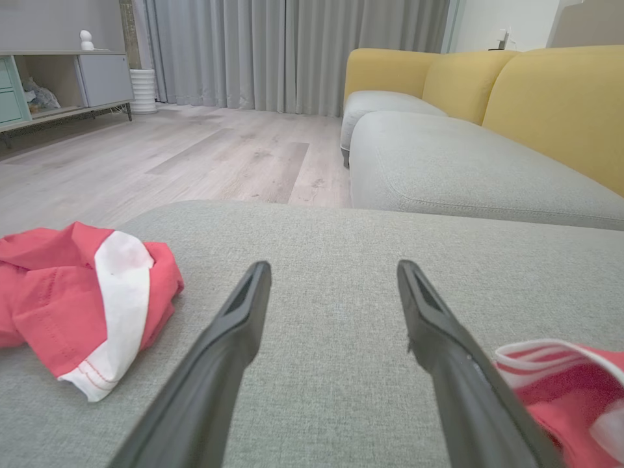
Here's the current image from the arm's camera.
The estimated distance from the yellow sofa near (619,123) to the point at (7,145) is 280 cm.
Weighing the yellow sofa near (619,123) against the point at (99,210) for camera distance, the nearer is the yellow sofa near (619,123).
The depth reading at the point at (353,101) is 205 cm.
